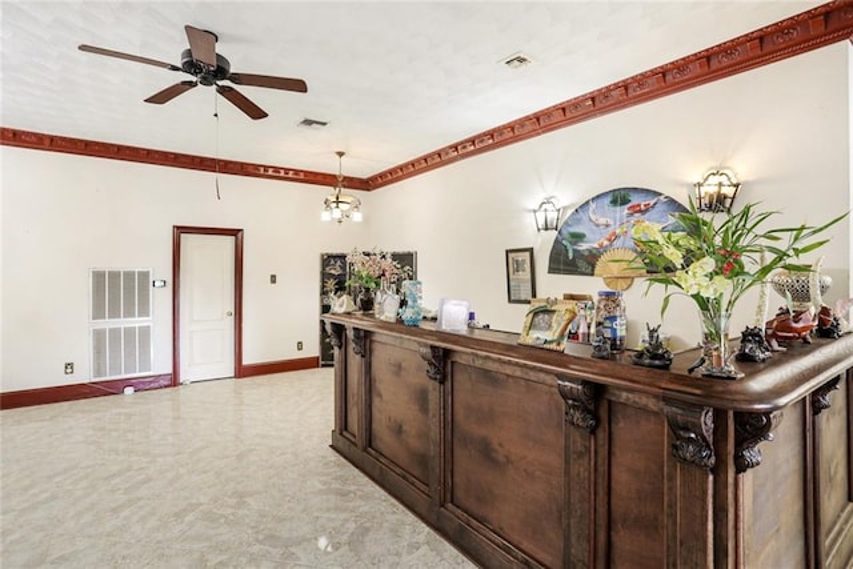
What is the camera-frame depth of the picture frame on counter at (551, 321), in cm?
204.1
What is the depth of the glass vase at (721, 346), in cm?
137.6
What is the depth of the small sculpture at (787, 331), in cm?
197.2
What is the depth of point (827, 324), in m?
2.195
